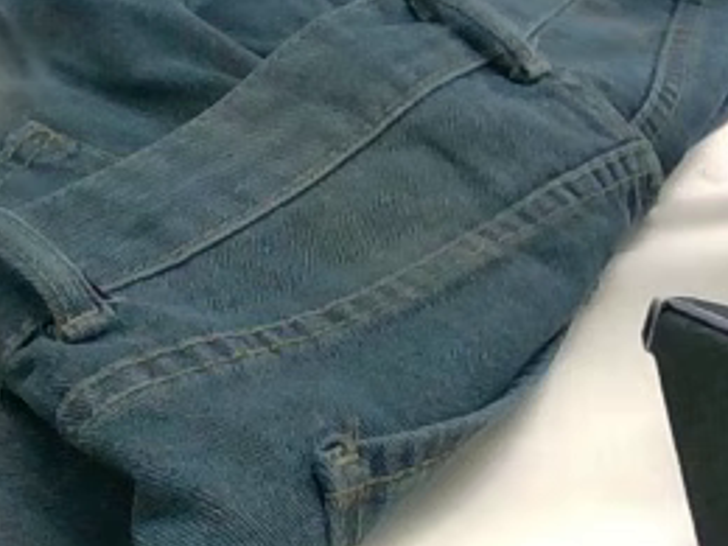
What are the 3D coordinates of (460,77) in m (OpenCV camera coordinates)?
(0.029, -0.060, 0.351)

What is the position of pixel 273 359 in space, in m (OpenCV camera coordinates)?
(-0.021, 0.020, 0.249)

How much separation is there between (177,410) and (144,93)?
0.14 meters

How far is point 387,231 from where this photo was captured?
29.8 centimetres

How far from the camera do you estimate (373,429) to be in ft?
0.77

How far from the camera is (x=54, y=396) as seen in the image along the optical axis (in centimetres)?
22.3

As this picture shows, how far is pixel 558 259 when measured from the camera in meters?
0.30

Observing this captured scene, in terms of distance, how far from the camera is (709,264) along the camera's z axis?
1.121 ft

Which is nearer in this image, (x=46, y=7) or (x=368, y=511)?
(x=368, y=511)

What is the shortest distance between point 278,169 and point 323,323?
6.7 cm

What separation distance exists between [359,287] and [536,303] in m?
0.04

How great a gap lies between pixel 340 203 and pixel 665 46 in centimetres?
17.8

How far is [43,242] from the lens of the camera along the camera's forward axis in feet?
0.87

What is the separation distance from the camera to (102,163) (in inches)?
11.87

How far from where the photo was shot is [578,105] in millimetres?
356

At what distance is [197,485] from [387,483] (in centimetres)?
4.1

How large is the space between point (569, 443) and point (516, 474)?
19 mm

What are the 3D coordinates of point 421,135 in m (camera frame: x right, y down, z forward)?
(0.016, -0.040, 0.332)

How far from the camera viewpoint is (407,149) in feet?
1.07
